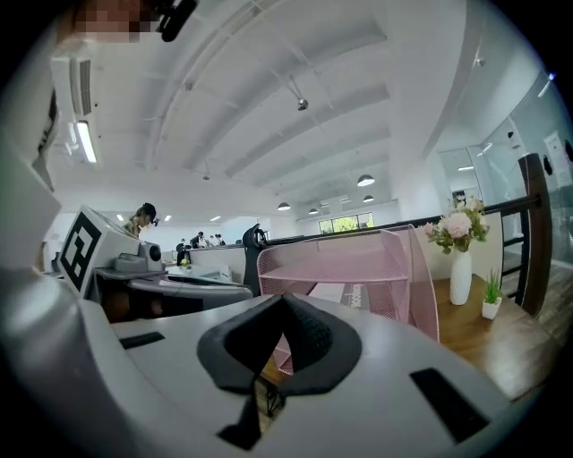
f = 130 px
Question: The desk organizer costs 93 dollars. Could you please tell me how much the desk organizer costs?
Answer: 93 dollars

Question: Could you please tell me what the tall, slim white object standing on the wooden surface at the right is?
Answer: It is a white vase holding flowers.

Question: Give the 3D distance separating the spot at pixel (166, 188) and the spot at pixel (254, 234).
Answer: About 505 cm apart.

Question: Measure the straight-line distance from the spot at pixel (239, 155) to the spot at pixel (329, 296).
Answer: About 442 cm apart.

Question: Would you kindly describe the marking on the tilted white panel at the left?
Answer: A black-and-white square marker pattern

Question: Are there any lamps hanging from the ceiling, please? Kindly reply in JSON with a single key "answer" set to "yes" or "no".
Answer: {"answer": "yes"}

Question: how far apart the spot at pixel (314, 167) and the spot located at (344, 293)
Answer: Around 495 cm, point to point.

